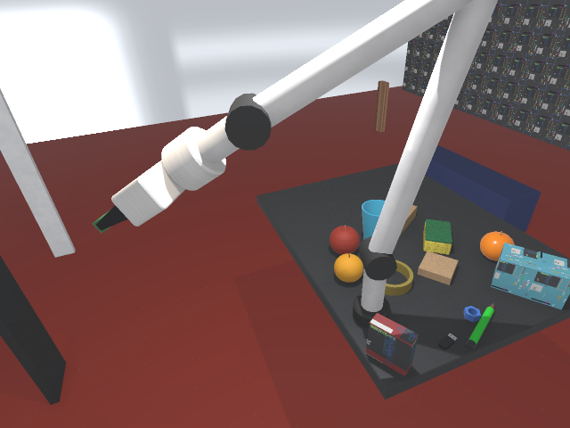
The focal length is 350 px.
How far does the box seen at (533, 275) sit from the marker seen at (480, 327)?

6.2 inches.

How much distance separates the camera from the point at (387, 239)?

22.3 inches.

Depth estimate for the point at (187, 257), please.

87.7 inches.

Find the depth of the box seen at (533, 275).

26.8 inches.

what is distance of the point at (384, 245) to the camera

22.6 inches.

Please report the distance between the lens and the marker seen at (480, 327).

25.2 inches.

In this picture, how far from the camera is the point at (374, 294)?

24.9 inches.

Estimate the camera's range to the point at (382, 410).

53.4 inches.

